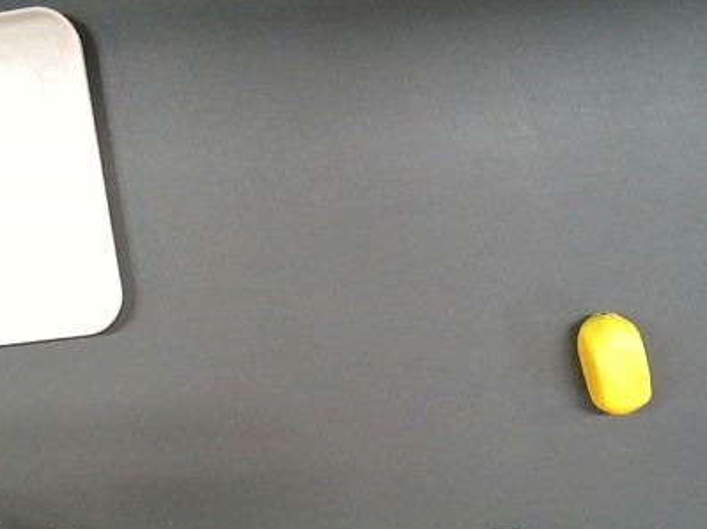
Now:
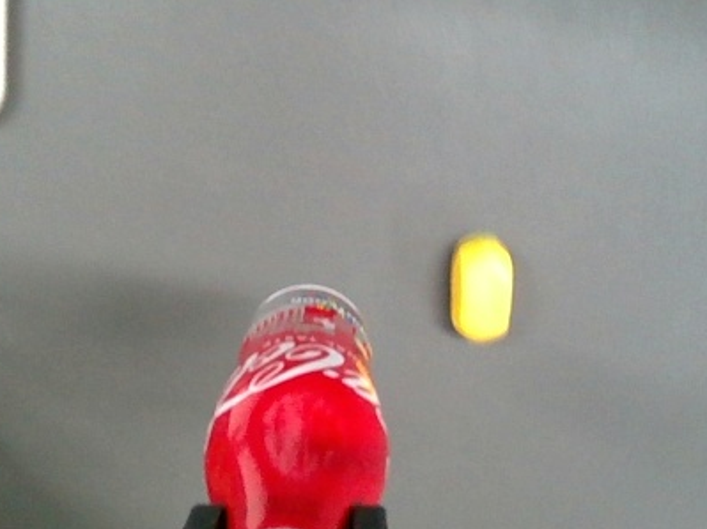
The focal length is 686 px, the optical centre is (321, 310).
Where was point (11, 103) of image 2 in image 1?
[131, 303]
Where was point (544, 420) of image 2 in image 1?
out of view
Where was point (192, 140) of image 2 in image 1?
[300, 294]
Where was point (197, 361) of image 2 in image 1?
[351, 501]
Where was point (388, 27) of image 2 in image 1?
[456, 145]
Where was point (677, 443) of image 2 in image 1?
out of view
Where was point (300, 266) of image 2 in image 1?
[429, 384]
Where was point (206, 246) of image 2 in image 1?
[335, 388]
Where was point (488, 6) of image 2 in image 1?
[542, 102]
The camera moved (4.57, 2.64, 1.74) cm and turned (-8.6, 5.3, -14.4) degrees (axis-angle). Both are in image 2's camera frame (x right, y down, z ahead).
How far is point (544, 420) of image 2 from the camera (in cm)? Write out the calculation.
Match in image 1: out of view, so can't triangulate
Depth ~ 59.2 cm
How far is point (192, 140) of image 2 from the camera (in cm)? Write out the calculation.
Match in image 1: (300, 294)
Lens distortion: small
Without the rotation = (300, 294) rotated by (8.6, -5.3, 14.4) degrees = (254, 177)
Disparity in x = 254 - 192 = 62 px
Pixels from centre = 254 - 321 = -67 px
Depth = (focal length * move right - pixels from centre * move ahead) / disparity = (686 * 4.57 - (-67) * 1.74) / 62 = (3135.02 - (-116.58)) / 62 = 3251.6 / 62 = 52.4 cm
